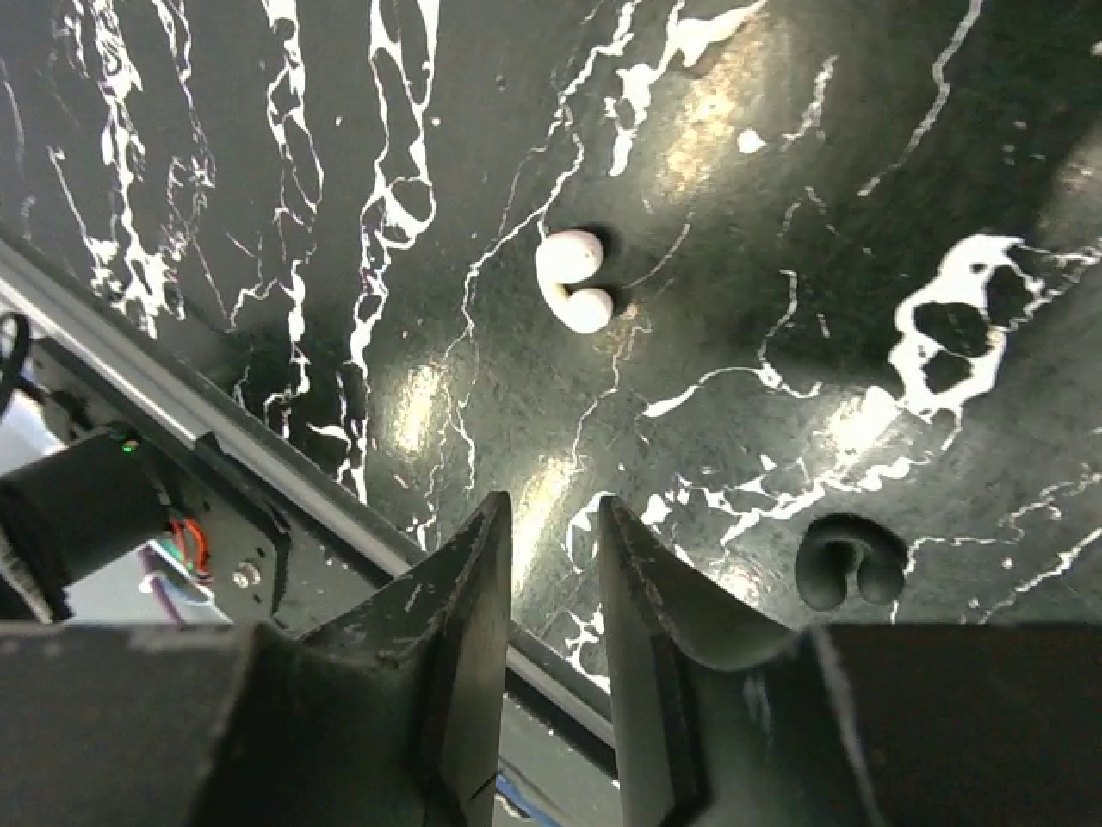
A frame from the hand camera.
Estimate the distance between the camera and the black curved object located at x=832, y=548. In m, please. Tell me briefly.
0.181m, roughly.

